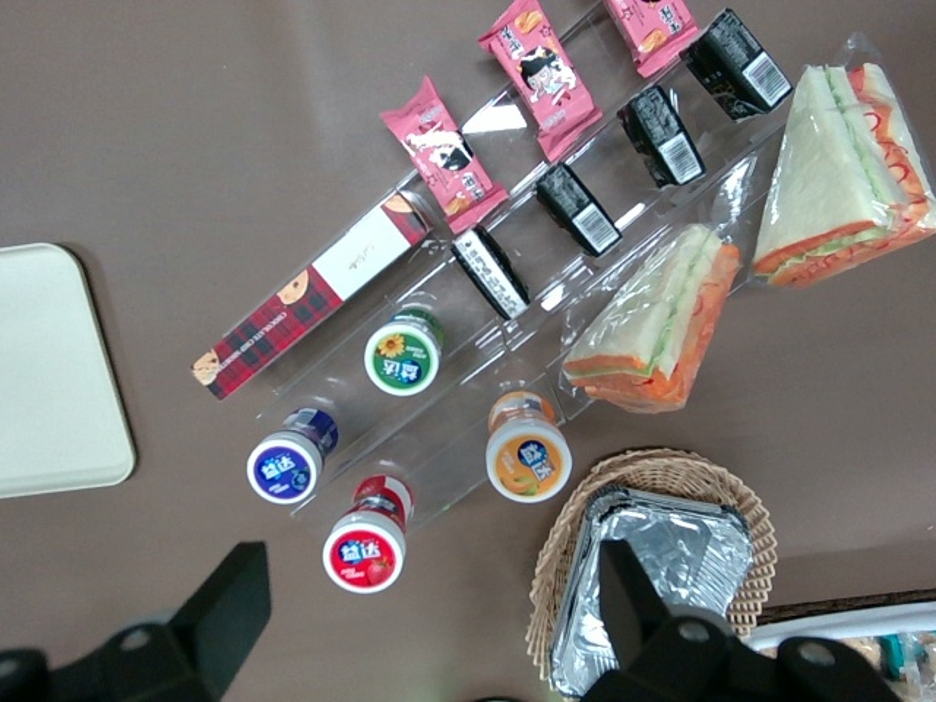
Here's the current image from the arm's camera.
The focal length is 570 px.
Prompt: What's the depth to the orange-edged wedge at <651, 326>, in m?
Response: 0.335 metres.

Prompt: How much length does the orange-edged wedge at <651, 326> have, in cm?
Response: Maybe 14.5 centimetres.

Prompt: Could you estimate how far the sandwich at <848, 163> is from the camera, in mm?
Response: 323 millimetres or so.

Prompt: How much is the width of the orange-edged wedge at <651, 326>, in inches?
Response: I'd put it at 2.9 inches.

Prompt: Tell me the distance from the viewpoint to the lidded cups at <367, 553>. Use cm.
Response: Its depth is about 38.1 centimetres.

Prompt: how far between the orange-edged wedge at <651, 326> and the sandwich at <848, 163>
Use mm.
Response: I get 147 millimetres.

